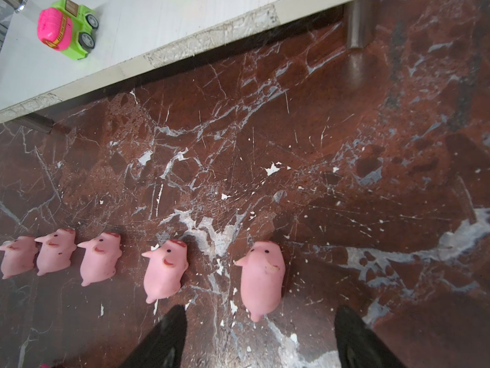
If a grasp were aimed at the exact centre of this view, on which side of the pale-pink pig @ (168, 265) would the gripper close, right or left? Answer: Right
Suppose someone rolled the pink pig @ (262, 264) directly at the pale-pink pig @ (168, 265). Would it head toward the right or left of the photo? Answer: Left
